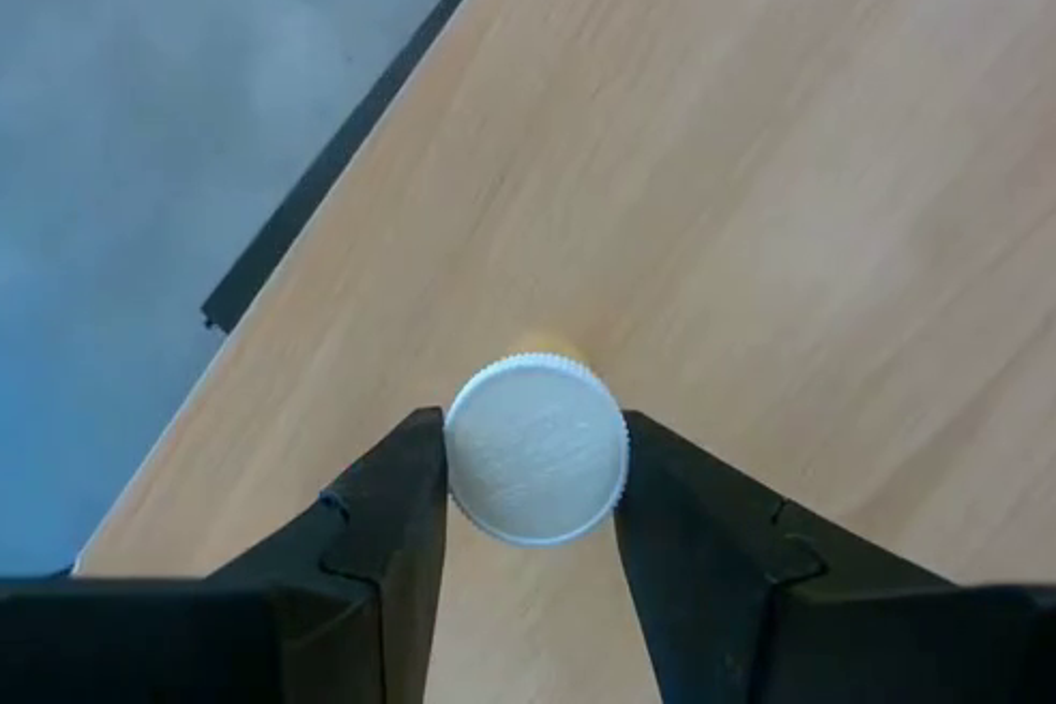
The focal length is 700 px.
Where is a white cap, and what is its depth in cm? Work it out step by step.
Location: (537, 436)
Edges: (536, 355), (536, 546)
Apparent size = 546 - 355 = 191 px
Real size ~ 2.6 cm
Distance = focal length * real size / apparent size = 700 * 2.6 / 191 = 9.5 cm
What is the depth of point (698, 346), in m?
0.155
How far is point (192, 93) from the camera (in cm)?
124.3
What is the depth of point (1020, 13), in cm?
14.9
